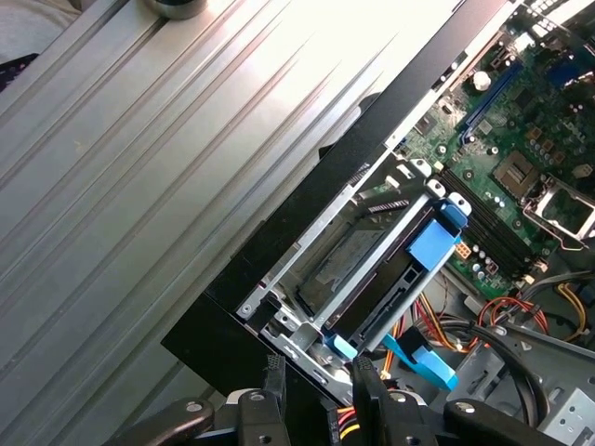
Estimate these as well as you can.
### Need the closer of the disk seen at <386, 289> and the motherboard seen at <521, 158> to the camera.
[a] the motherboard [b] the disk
b

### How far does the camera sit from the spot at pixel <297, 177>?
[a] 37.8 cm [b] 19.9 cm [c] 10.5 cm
a

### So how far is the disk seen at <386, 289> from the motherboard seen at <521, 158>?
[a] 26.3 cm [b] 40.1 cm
a

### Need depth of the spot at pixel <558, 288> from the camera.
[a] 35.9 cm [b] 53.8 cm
a

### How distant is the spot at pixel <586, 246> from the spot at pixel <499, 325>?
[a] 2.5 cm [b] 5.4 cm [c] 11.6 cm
c

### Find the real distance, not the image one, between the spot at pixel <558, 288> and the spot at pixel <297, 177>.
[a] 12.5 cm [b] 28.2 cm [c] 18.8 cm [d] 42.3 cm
b

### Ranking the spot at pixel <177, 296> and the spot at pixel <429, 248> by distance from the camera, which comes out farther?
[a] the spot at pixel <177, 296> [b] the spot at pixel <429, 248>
a

